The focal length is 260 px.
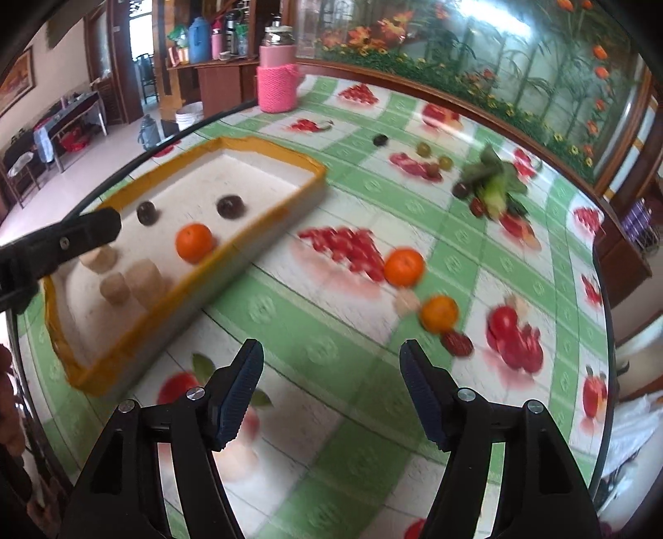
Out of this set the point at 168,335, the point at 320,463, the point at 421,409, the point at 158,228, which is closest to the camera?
the point at 421,409

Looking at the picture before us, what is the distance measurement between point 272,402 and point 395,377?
0.089m

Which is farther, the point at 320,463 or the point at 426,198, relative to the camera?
the point at 426,198

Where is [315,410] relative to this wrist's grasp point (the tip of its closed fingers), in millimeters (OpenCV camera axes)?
(-10, 53, 24)

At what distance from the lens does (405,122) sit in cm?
42.5

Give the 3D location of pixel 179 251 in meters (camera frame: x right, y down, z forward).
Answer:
(-0.128, -0.021, 0.190)

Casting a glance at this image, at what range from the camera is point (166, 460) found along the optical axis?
0.376 feet

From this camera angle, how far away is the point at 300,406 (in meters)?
0.154

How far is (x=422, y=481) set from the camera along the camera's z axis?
126 mm

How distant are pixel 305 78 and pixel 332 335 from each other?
0.613 metres

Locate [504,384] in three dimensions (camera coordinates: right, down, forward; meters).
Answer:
(0.154, 0.095, 0.171)

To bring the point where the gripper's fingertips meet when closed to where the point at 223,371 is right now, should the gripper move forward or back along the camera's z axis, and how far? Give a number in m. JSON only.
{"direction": "back", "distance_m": 0.043}

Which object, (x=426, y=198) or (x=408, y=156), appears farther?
(x=408, y=156)

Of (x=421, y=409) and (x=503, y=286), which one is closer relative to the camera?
(x=421, y=409)

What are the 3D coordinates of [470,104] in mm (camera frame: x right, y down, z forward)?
(621, -758, 805)

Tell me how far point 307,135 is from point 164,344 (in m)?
0.353

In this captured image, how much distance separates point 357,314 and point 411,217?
0.451 ft

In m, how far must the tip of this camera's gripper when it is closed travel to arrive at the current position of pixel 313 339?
0.056

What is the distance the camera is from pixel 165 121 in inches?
64.63

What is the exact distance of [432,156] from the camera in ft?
1.214

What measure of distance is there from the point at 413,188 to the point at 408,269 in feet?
0.531

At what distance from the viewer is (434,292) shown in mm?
216

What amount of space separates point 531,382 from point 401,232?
0.677 feet

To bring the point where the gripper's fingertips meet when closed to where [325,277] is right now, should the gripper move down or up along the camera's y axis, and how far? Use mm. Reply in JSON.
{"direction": "up", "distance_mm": 36}

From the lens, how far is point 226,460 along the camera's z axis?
125 millimetres

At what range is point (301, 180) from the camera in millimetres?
261

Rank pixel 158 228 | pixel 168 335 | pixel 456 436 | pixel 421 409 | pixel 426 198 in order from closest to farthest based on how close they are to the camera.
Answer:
pixel 456 436
pixel 421 409
pixel 168 335
pixel 158 228
pixel 426 198
